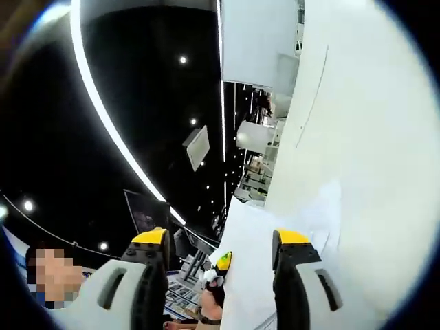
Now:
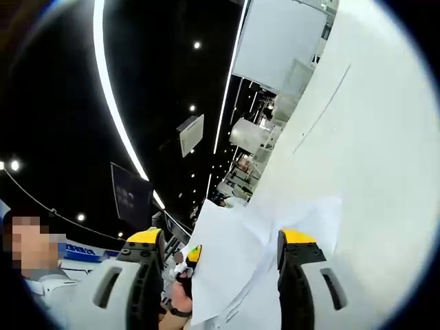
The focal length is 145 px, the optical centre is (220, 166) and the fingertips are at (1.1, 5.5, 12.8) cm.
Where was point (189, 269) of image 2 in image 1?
[219, 277]
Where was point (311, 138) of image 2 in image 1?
[309, 129]
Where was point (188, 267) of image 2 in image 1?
[218, 276]
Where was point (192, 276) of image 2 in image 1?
[223, 284]
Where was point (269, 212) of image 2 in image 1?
[284, 208]
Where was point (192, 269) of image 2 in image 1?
[223, 278]
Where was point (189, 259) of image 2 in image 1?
[219, 268]
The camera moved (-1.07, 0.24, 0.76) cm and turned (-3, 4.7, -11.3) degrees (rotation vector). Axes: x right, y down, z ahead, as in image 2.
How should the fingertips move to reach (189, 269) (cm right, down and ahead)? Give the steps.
Match in image 1: (219, 277)
Lens distortion: too large to triangulate
Depth ≈ 28.1 cm
Right of the camera ≈ -7.5 cm
Down from the camera ≈ 24.7 cm
Offset = (right, down, depth) - fingertips = (-7.5, 24.7, 28.1) - (1.1, 5.5, 12.8) = (-8.6, 19.2, 15.3) cm
Would closing now pinch that exact spot? no
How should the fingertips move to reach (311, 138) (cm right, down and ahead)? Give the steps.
Match in image 1: (309, 129)
Lens distortion: too large to triangulate
Depth ≈ 25.2 cm
Right of the camera ≈ 18.8 cm
Down from the camera ≈ -5.9 cm
Offset = (right, down, depth) - fingertips = (18.8, -5.9, 25.2) - (1.1, 5.5, 12.8) = (17.7, -11.4, 12.4) cm
Would closing now pinch that exact spot? no
